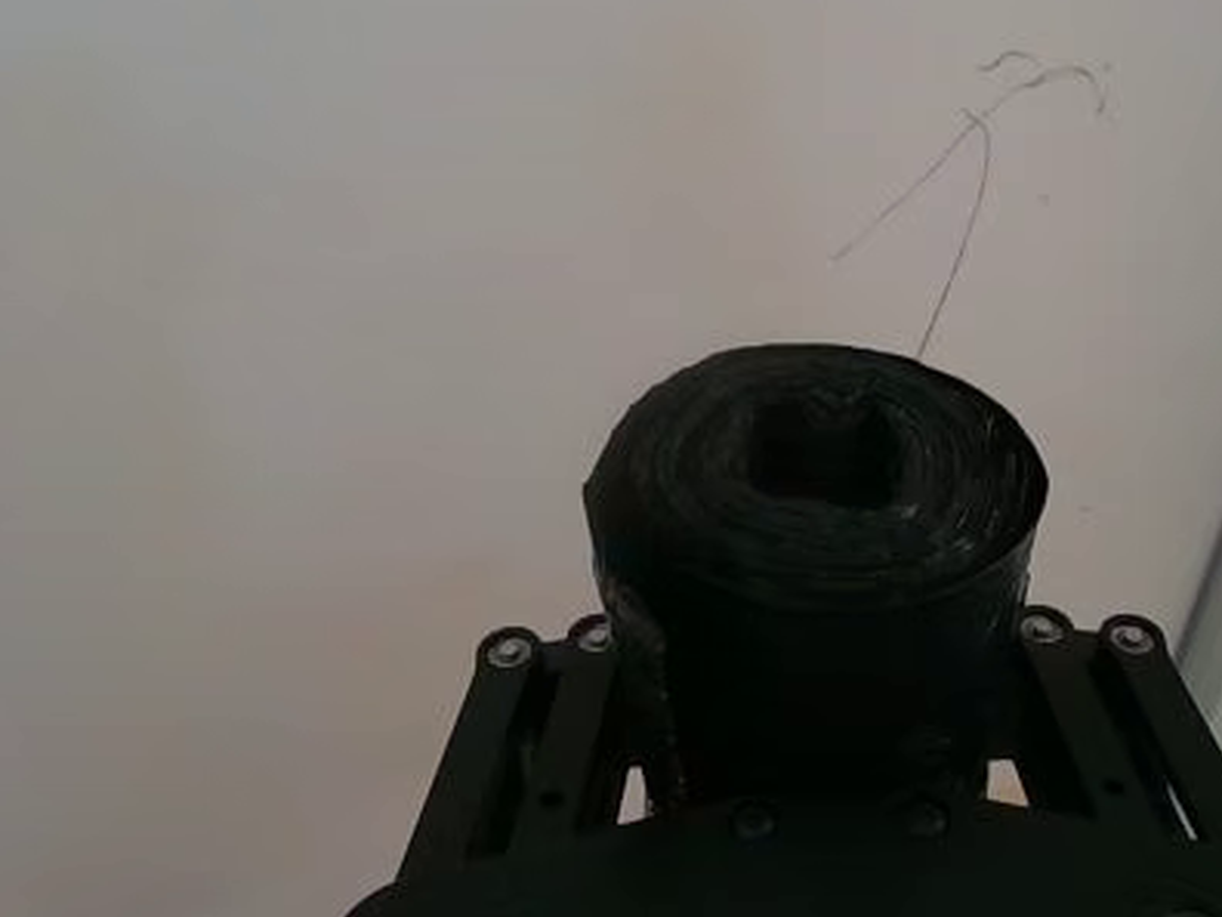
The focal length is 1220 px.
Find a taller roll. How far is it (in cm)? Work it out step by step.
Location: (766, 671)
Edges: (601, 582), (1026, 556)
Apparent span = sqrt((1026 - 601)^2 + (582 - 556)^2) = 426 px
Actual span ≈ 4.9 cm
Depth = focal length * actual span / apparent span = 1220 * 4.9 / 426 = 14.0 cm
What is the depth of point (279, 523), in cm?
31.6
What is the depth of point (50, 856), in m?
0.30
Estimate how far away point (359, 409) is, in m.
0.32
